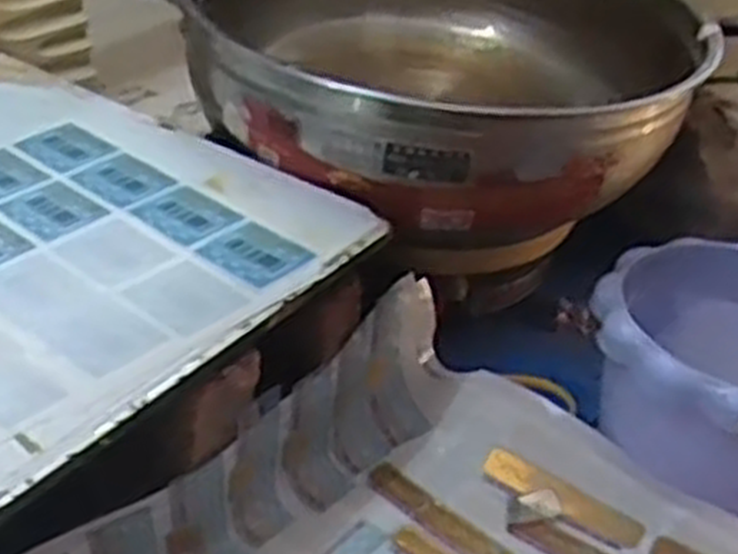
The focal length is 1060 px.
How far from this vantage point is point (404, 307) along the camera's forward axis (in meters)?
0.645

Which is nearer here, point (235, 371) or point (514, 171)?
point (235, 371)

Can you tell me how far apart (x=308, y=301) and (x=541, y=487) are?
0.190 meters

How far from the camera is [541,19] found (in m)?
0.785

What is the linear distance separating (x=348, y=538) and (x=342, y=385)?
8.5cm

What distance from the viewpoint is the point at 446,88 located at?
716 millimetres

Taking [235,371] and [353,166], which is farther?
[353,166]

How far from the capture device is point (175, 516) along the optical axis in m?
0.510

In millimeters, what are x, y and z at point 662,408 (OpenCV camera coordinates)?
(153, 69, 567)

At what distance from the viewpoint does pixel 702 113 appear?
761 millimetres

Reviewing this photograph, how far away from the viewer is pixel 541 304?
2.534 feet

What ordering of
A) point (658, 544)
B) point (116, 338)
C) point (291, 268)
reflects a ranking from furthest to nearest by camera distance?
point (658, 544) > point (291, 268) > point (116, 338)

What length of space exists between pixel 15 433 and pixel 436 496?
10.52 inches

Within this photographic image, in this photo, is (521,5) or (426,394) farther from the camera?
(521,5)

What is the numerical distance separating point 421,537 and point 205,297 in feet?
0.604

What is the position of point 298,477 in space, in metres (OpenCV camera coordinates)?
(-0.040, 0.113, 0.591)

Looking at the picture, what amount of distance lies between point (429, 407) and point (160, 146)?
225 millimetres

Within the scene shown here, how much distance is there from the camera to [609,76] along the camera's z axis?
767 mm

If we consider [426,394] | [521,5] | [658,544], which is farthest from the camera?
[521,5]

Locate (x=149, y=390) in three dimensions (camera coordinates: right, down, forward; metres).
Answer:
(-0.094, 0.048, 0.448)

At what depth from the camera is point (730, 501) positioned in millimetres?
585

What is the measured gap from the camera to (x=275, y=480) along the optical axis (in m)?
0.572

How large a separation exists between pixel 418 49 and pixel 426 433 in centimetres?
25.3
